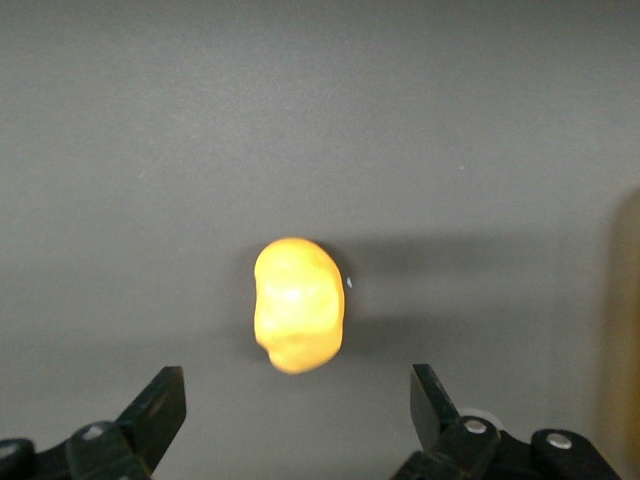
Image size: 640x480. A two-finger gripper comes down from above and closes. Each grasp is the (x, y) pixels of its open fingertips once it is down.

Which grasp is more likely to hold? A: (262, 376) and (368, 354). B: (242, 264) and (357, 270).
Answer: B

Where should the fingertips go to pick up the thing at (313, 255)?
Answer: [[243, 300], [357, 299]]

